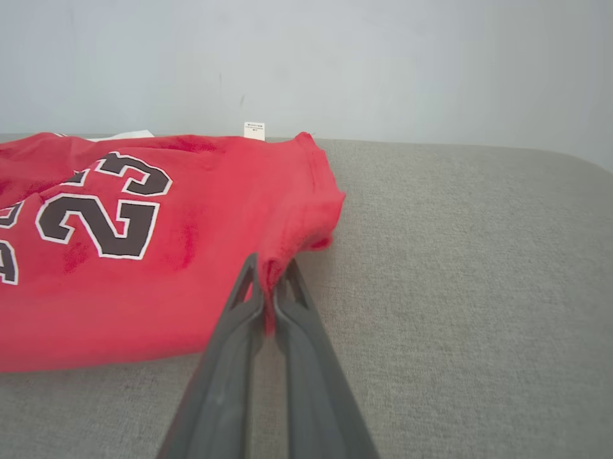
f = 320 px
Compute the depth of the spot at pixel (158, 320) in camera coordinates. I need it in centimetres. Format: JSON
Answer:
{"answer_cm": 16.5}
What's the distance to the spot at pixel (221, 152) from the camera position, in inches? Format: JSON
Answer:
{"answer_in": 11.9}
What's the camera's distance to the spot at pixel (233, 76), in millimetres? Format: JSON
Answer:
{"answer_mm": 506}
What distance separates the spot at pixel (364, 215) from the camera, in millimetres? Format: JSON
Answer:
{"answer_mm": 261}
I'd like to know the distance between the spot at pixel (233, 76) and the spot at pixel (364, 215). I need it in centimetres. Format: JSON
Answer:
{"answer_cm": 37.6}
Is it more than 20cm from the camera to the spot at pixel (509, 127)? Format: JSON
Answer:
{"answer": true}
